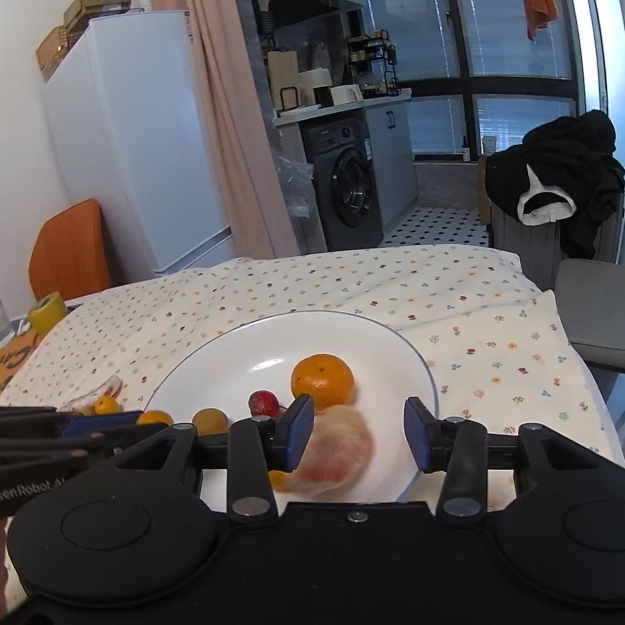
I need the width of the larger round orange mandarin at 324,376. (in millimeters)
About 42 millimeters
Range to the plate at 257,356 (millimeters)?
About 284 millimeters
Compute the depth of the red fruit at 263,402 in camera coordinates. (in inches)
About 9.1 inches
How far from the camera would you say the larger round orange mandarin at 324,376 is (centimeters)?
About 22.9 centimeters
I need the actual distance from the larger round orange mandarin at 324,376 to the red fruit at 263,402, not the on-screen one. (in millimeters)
About 47 millimeters
